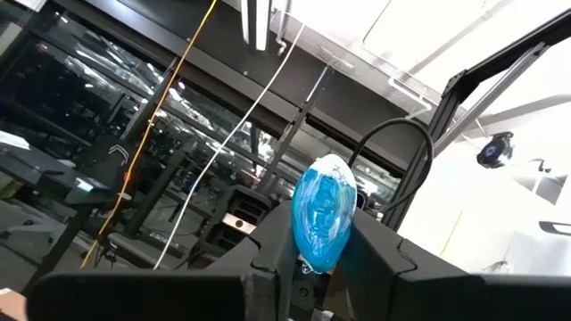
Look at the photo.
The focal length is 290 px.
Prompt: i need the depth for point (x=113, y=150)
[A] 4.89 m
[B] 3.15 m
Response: B

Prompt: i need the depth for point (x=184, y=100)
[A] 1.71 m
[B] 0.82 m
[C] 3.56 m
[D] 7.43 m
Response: C

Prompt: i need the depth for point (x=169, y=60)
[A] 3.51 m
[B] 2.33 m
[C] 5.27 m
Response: A

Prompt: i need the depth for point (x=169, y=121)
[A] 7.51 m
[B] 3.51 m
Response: B

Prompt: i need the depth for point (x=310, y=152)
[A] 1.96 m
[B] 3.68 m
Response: B

